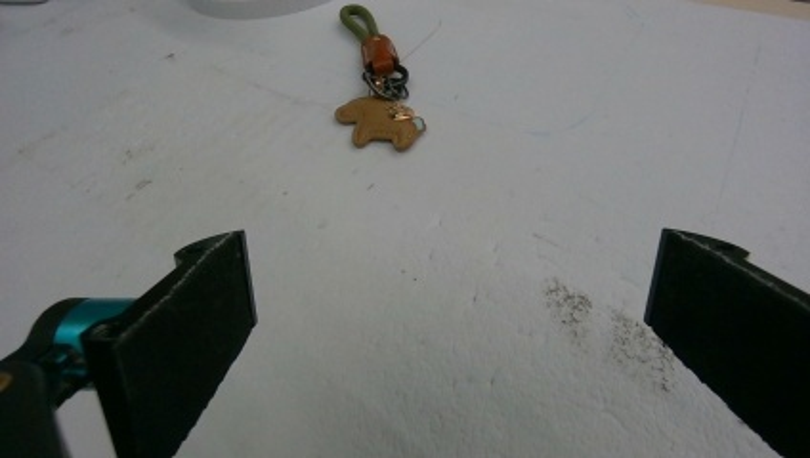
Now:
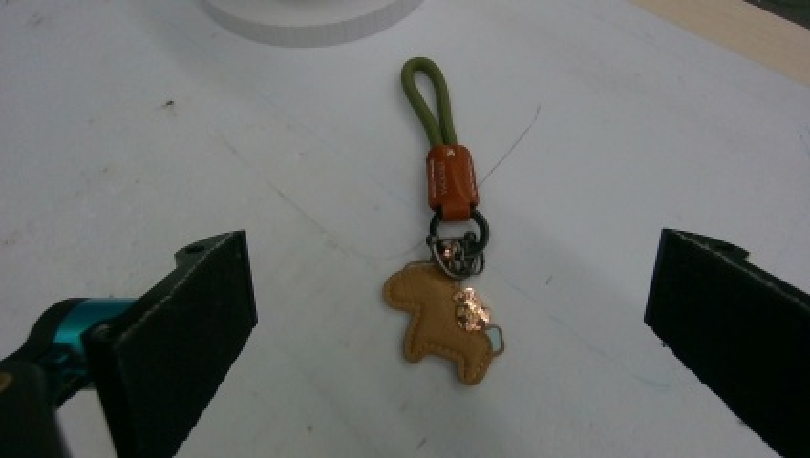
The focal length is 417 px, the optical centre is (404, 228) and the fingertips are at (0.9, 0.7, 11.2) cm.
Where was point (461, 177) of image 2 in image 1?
[385, 48]
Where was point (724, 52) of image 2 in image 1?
out of view
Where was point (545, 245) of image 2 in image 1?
[452, 80]
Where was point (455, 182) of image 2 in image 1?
[381, 51]
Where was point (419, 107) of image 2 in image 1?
[353, 27]
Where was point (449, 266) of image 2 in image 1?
[381, 90]
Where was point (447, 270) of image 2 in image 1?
[379, 91]
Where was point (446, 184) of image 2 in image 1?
[374, 52]
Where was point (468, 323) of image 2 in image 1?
[398, 116]
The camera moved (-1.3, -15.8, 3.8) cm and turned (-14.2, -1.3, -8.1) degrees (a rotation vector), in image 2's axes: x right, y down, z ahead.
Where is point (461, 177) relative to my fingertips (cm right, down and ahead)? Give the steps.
Same point in image 1: (385, 48)
Lens distortion: small
Without the rotation = (385, 48) rotated by (14.2, 1.3, 8.1) degrees = (430, -93)
Disparity in y = -93 - 177 = -270 px
Pixels from centre = -93 - 228 = -321 px
Depth = (focal length * move down - pixels from centre * move ahead) / disparity = (417 * (-15.8) - (-321) * 3.8) / (-270) = (-6588.6 - (-1219.8)) / (-270) = -5368.8 / (-270) = 19.9 cm
Right of the camera = (x - centre x) * depth / focal length = (461 - 404) * 19.9 / 417 = 2.7 cm
Down from the camera = (y - centre y) * depth / focal length = (177 - 228) * 19.9 / 417 = -2.4 cm
Offset = (right, down, depth) - fingertips = (2.7, -2.4, 19.9) - (0.9, 0.7, 11.2) = (1.8, -3.1, 8.7) cm
Between the fingers? no
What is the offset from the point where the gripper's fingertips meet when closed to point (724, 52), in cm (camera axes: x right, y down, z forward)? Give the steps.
Same point in image 1: out of view, so can't triangulate
Depth by eye ~ 24.4 cm
Right of the camera ~ 19.0 cm
Down from the camera ~ -10.4 cm
Offset = (right, down, depth) - fingertips = (19.0, -10.4, 24.4) - (0.9, 0.7, 11.2) = (18.1, -11.1, 13.2) cm
Between the fingers? no
